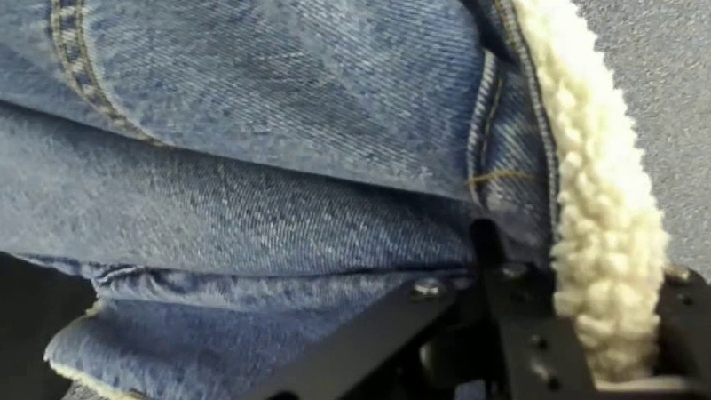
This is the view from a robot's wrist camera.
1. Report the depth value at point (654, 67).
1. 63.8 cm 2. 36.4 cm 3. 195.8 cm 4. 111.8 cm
3.
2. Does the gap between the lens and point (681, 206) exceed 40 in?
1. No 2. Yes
2.
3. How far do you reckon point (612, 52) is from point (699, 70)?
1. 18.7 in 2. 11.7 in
1.
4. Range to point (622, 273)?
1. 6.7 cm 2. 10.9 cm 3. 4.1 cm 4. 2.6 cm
2.
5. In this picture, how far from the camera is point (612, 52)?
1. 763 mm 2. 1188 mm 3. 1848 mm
3.
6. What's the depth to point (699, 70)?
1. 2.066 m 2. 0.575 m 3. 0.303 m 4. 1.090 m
1.
